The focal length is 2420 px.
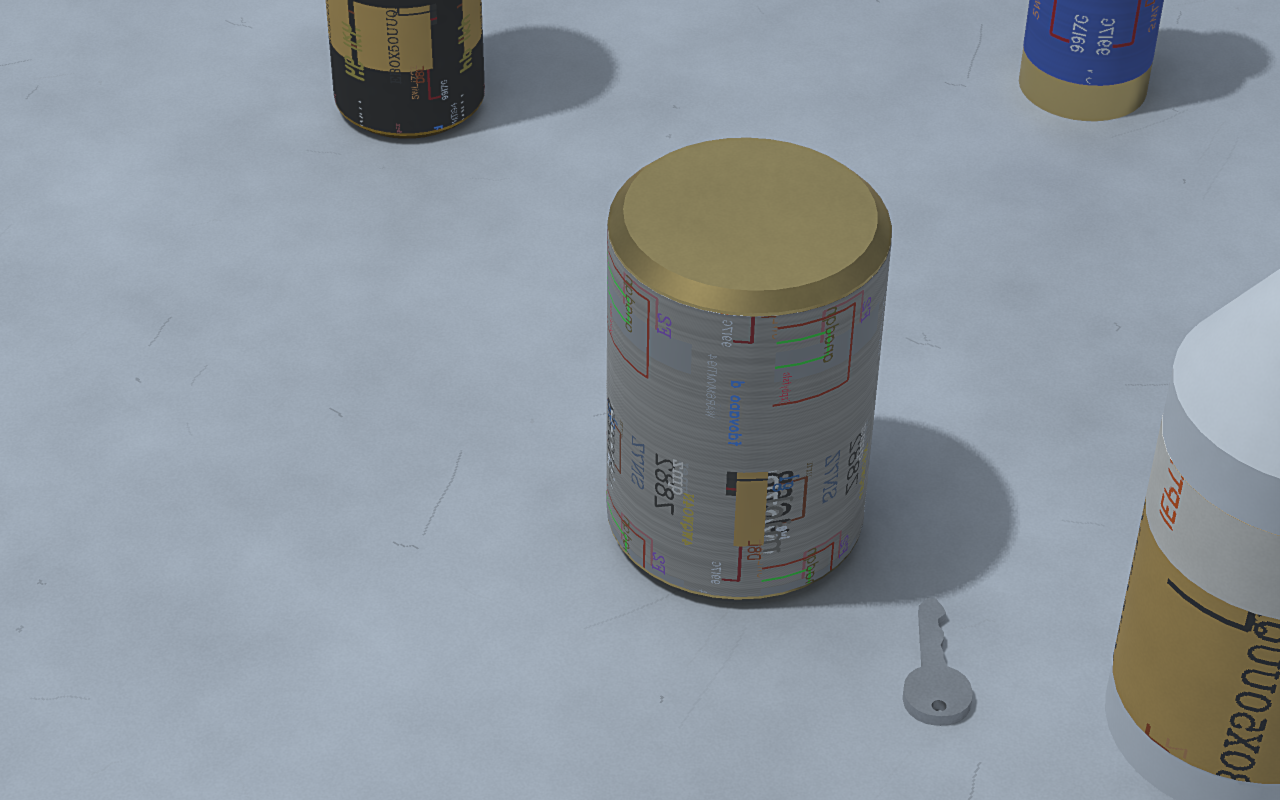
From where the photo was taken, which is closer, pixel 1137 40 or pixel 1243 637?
pixel 1243 637

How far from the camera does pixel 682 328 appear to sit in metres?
0.611

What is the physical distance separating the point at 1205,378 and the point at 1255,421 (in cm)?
1.8

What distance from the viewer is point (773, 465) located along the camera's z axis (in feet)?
2.090

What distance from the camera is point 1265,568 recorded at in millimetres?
562

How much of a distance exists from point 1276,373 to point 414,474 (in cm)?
27.0

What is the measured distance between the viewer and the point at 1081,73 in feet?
2.756

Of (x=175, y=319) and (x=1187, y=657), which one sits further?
(x=175, y=319)

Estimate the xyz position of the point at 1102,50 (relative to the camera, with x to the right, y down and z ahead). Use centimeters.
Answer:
(15.9, -12.0, 83.3)

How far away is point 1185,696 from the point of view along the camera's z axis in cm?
60.0

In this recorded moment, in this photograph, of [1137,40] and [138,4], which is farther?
[138,4]

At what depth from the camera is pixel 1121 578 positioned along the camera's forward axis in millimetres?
683

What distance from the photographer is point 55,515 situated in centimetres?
69.7

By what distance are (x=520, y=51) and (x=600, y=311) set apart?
0.153 meters

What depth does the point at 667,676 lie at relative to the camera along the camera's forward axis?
2.142 feet

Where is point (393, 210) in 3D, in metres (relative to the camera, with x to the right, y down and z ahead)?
(-0.082, -0.063, 0.809)

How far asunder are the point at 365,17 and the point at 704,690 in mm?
279
